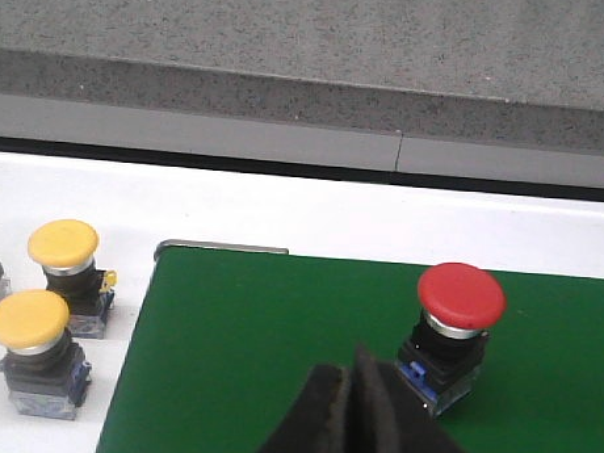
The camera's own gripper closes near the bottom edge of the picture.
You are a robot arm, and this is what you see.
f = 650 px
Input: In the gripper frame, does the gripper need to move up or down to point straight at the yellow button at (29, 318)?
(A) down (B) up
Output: A
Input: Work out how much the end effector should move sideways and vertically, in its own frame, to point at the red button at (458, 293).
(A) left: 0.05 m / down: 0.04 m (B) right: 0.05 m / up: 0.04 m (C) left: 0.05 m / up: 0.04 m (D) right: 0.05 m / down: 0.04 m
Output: D
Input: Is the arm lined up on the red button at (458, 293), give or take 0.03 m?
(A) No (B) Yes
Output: A
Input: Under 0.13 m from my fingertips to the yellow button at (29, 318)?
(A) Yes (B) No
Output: B
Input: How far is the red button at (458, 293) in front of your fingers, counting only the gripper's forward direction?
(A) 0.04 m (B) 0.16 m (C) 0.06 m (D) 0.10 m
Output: B
